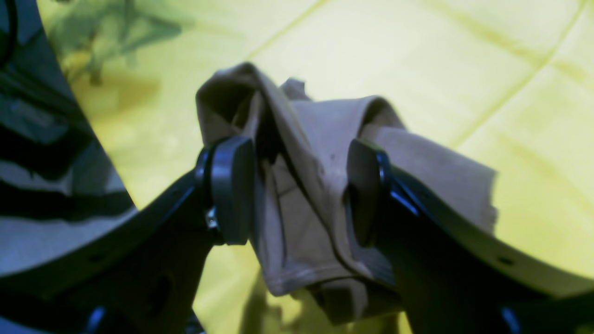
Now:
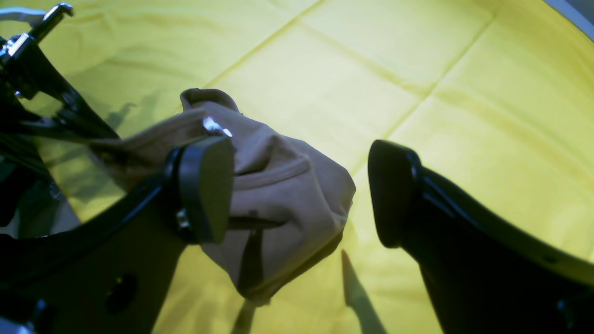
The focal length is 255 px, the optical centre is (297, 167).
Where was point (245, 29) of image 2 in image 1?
out of view
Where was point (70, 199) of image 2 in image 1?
[119, 169]
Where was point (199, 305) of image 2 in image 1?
[250, 302]
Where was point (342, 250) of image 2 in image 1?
hidden
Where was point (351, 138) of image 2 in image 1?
[438, 117]
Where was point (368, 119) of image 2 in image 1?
[461, 93]
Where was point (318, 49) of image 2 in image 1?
[397, 3]
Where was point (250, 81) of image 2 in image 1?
[312, 43]
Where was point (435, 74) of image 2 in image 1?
[557, 35]
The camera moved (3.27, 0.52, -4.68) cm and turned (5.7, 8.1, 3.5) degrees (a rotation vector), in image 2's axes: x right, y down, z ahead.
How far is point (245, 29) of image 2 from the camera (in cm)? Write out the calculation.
Match in image 1: out of view, so can't triangulate
Depth by eye ≈ 40.0 cm
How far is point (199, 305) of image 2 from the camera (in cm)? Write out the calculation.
Match in image 1: (250, 302)
Lens distortion: small
With the camera's turn undone = (250, 302) rotated by (-5.7, -8.1, -3.5) degrees = (217, 346)
Disparity in y = 346 − 305 = 41 px
Pixels from centre = 346 − 167 = 179 px
Depth = (focal length × move down − pixels from centre × move ahead) ÷ disparity = (255 × 0.52 − 179 × (-4.68)) ÷ 41 = (132.6 − (-837.72)) ÷ 41 = 970.32 ÷ 41 = 23.7 cm
